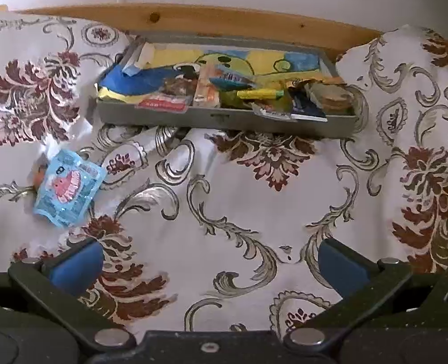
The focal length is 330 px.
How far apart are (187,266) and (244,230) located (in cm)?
7.7

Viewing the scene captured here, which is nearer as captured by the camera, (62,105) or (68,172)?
(68,172)

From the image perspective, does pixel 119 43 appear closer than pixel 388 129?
No

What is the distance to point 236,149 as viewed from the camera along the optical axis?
40.6 cm

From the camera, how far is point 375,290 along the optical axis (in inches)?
2.95

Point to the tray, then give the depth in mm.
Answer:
(163,117), 420 mm

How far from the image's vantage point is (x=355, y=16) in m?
0.609

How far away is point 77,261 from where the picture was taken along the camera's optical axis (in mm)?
104

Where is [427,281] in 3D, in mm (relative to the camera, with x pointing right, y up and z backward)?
(56, -28, -77)

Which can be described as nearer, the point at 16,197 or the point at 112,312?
the point at 112,312

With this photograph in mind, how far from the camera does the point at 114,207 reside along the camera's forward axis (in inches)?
13.72

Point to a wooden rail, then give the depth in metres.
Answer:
[251,16], 0.566 metres

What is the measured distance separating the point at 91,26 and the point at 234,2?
291 mm

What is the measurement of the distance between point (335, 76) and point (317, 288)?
370mm

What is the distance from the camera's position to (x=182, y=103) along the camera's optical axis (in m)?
0.406

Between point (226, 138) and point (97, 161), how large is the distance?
0.546 ft

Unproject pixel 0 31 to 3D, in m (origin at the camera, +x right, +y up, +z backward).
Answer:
(-0.370, 0.244, -0.420)

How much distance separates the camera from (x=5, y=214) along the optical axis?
303 millimetres

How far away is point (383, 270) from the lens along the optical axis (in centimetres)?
8.6
